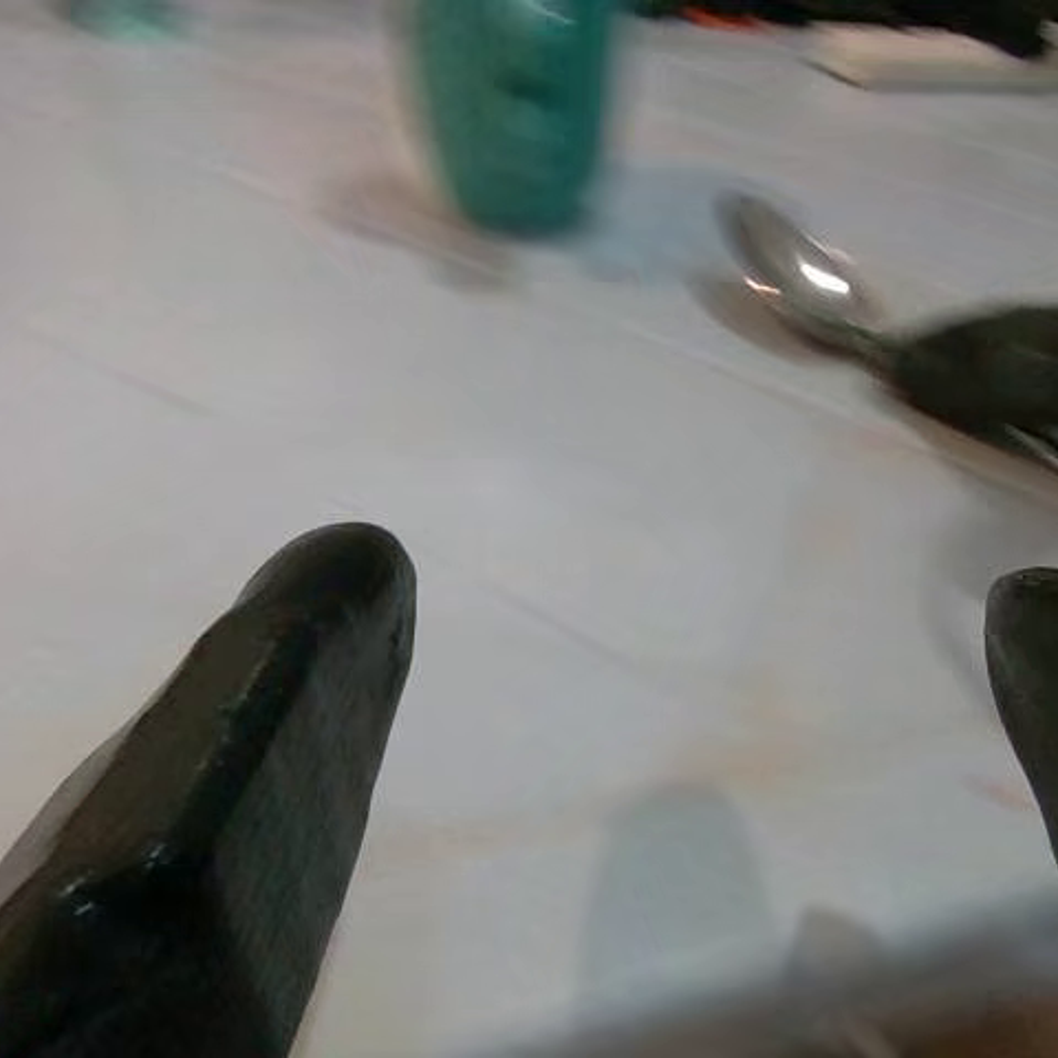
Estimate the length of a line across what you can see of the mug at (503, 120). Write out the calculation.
Actual size ≈ 5.7 cm
Edge pixels: (422, 120), (602, 120)
Apparent size = 602 − 422 = 180 px
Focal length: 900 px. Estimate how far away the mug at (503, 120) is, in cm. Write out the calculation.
Depth = focal length × actual size ÷ apparent size = 900 × 5.7 ÷ 180 = 28.5 cm
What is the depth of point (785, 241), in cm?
26.9
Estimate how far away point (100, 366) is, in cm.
22.5
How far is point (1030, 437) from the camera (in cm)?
23.6
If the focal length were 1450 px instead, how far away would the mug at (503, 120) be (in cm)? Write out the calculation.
Depth = focal length × actual size ÷ apparent size = 1450 × 5.7 ÷ 180 = 45.9 cm
